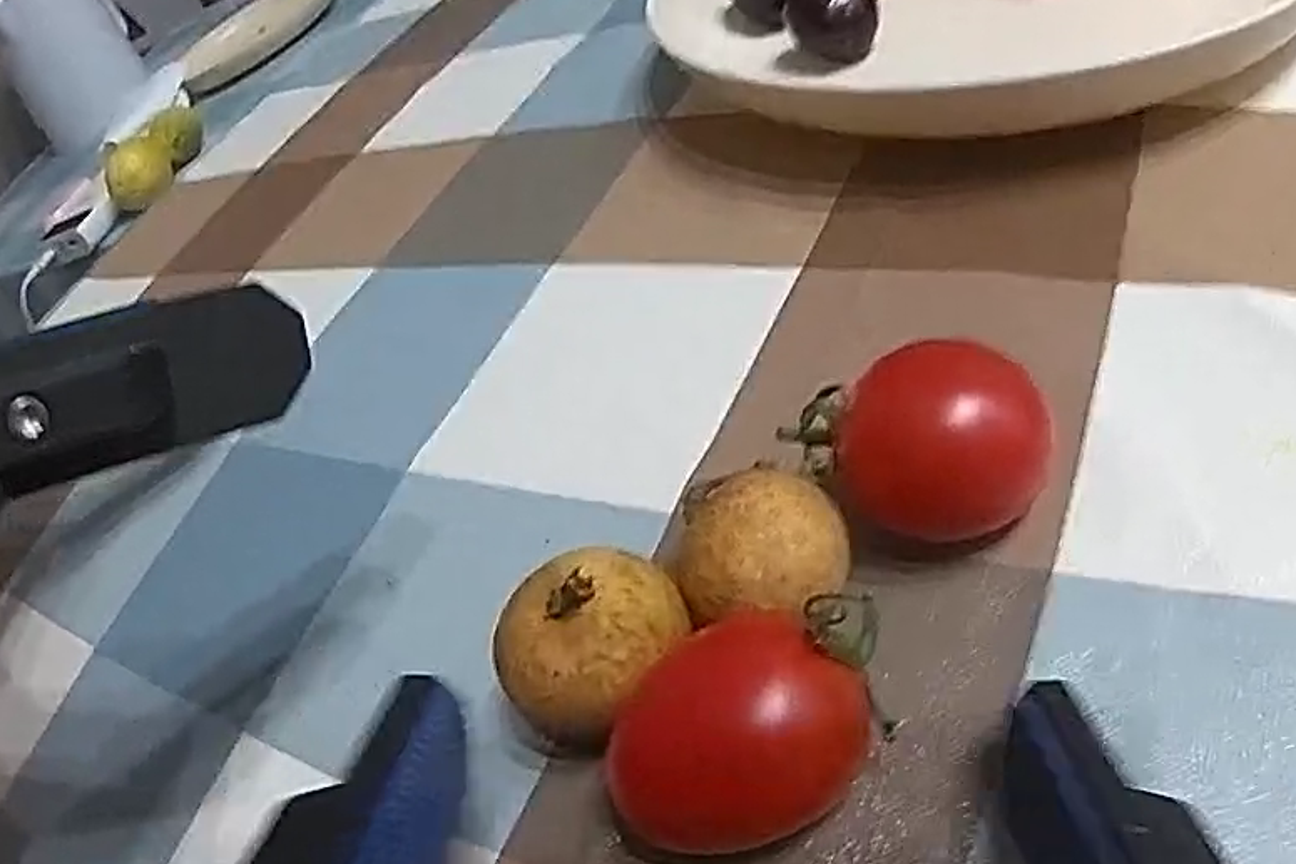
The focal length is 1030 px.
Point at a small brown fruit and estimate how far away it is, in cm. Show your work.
Position in the image: (594, 617)
Endpoints: (522, 712), (643, 559)
Size in pixels = √((643 − 522)² + (712 − 559)²) = 195 px
Actual size ≈ 2.7 cm
Distance = focal length × actual size ÷ size in pixels = 1030 × 2.7 ÷ 195 = 14.3 cm
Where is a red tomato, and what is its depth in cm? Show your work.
Position in the image: (743, 729)
Endpoints: (656, 663), (814, 821)
Size in pixels = √((814 − 656)² + (821 − 663)²) = 223 px
Actual size ≈ 2.8 cm
Distance = focal length × actual size ÷ size in pixels = 1030 × 2.8 ÷ 223 = 12.9 cm
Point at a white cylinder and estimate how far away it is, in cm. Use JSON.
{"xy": [56, 29], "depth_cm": 86.0}
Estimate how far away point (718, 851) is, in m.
0.122
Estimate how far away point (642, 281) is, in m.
0.226
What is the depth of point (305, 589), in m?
0.194
